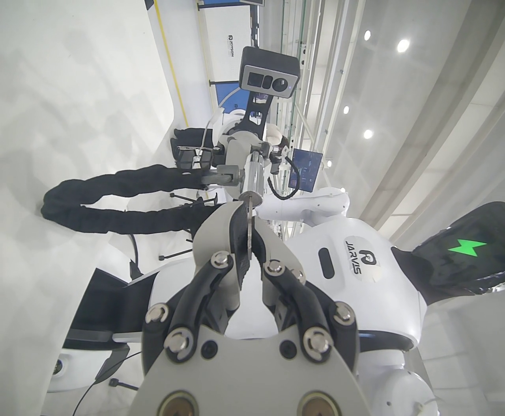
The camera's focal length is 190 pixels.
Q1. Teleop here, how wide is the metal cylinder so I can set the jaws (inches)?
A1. 0.6

